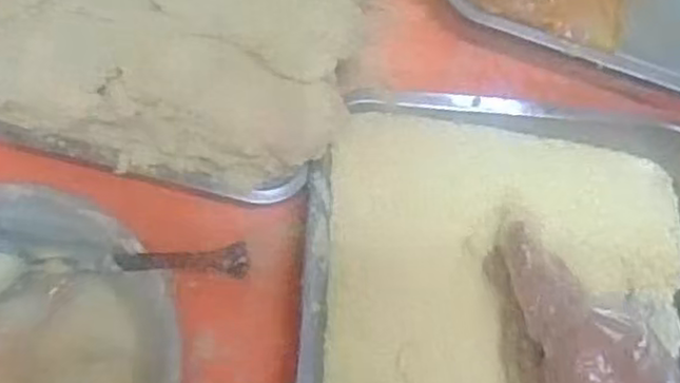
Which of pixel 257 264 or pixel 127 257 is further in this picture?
pixel 257 264

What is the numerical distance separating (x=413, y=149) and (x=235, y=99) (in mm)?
148

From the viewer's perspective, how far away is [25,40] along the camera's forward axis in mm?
497

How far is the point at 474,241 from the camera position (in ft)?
1.76

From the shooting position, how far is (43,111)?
0.49 metres

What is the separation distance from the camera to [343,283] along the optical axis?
0.50 metres

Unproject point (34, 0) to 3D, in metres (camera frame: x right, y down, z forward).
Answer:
(-0.229, -0.142, 0.510)

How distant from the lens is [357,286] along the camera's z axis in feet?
1.65

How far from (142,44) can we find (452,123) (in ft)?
0.79

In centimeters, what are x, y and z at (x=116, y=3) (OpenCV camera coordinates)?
(-15.8, -13.2, 48.9)

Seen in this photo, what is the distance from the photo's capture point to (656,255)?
0.57m

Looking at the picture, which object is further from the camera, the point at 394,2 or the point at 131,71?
the point at 394,2

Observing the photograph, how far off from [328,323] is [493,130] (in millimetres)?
203

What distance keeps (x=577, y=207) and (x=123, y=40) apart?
35.8 cm

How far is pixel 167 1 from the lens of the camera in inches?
18.94

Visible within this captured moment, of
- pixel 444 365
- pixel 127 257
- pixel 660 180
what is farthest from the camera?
pixel 660 180

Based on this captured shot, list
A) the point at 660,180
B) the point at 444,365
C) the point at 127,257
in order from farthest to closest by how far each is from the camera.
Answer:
the point at 660,180 → the point at 444,365 → the point at 127,257

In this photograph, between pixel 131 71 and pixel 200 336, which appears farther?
pixel 200 336

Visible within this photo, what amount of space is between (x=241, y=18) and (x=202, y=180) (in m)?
0.12

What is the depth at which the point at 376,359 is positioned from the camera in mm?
495

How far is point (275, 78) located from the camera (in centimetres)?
49.0

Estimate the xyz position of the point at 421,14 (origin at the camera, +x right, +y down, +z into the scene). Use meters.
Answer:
(0.070, -0.157, 0.638)

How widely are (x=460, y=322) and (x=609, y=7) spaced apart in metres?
0.31
